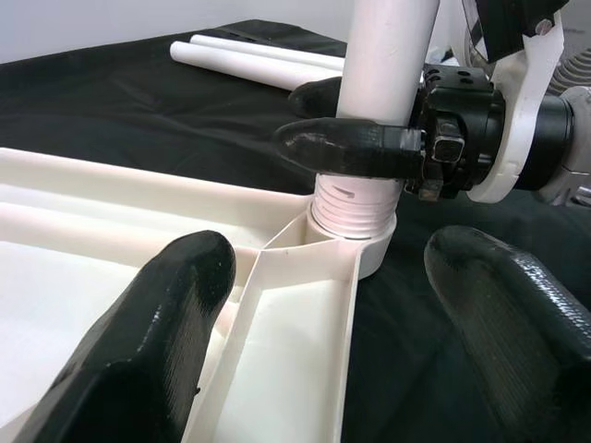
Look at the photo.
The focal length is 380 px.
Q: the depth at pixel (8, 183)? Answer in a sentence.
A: The range from the camera to pixel (8, 183) is 10.6 inches.
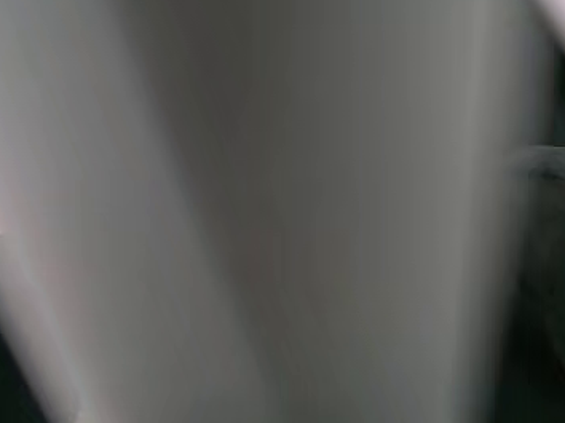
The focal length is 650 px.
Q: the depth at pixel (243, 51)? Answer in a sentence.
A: The range from the camera to pixel (243, 51) is 2.7 inches.
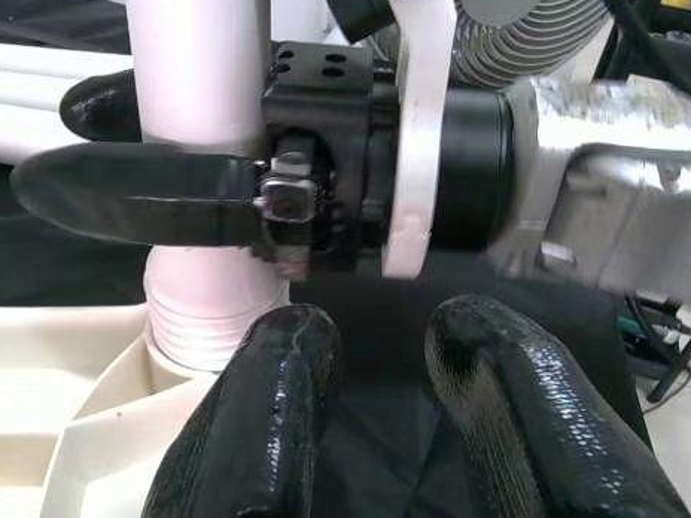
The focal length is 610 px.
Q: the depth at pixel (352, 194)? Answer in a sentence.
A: The range from the camera to pixel (352, 194) is 6.4 inches.
